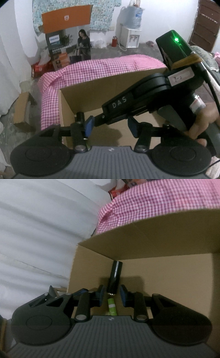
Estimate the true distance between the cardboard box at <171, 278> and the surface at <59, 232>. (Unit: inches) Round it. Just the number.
45
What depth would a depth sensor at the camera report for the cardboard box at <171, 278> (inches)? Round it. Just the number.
7
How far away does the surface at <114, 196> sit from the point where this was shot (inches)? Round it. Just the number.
40
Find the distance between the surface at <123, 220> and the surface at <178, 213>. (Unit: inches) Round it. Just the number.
9
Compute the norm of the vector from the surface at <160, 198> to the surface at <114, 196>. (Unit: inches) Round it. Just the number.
40
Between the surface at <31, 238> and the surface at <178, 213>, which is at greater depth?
surface at <31, 238>
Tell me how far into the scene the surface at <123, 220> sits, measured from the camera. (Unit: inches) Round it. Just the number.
12
